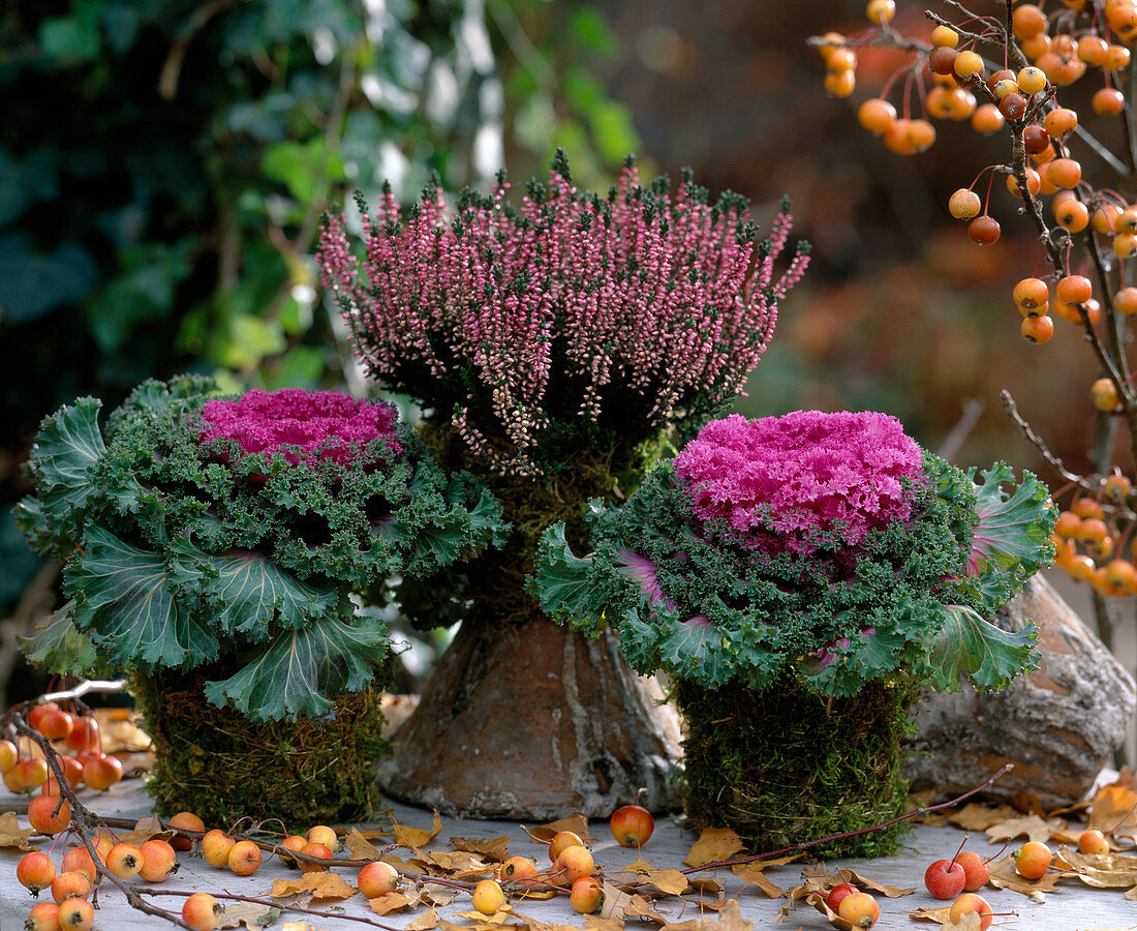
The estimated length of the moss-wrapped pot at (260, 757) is twelve centimetres.
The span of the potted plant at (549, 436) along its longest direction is thirty-seven centimetres.
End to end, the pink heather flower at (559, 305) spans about twenty-five centimetres.
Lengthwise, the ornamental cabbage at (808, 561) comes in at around twenty-six centimetres.
